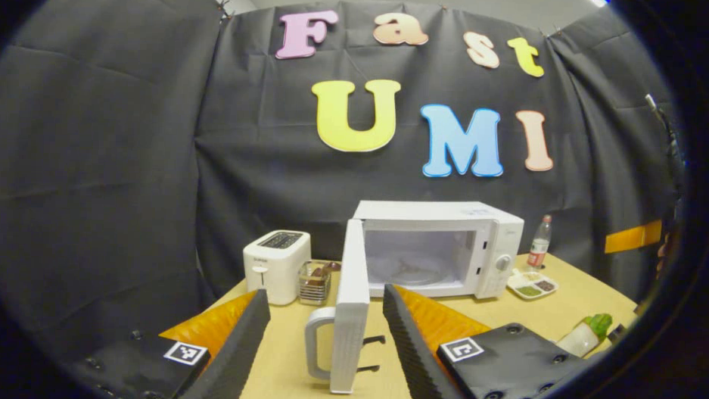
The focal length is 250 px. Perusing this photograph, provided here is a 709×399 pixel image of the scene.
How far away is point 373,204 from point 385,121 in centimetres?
39.8

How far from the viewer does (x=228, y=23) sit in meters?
0.834

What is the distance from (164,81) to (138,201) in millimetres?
542

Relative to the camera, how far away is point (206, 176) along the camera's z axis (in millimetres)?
900

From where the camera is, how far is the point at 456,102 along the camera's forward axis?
3.032ft

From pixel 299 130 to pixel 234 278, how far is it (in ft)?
2.773

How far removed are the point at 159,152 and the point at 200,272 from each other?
71.2 centimetres

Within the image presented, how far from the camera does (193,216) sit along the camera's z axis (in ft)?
2.776

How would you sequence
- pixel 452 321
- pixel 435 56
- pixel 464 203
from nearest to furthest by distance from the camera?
pixel 452 321 < pixel 464 203 < pixel 435 56

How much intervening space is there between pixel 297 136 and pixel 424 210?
0.581 m

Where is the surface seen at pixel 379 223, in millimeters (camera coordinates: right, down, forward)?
(61, 66, 577)

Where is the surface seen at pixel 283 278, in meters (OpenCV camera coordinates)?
(-0.178, 0.238, 0.579)

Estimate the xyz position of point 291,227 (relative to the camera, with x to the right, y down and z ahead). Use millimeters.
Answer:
(-252, 132, 953)

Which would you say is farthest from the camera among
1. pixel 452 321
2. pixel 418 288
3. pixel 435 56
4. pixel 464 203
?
pixel 435 56

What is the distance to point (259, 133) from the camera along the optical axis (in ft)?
2.977

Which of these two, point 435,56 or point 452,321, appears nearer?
point 452,321

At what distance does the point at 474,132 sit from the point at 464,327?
1.029 meters

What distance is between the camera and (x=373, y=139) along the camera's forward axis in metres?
0.926

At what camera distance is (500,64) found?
0.898 meters

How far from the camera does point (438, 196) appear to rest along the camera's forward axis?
0.959 meters

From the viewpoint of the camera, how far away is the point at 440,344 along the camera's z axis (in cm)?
7.9

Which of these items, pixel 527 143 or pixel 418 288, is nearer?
pixel 418 288

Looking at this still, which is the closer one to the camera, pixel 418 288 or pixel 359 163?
pixel 418 288
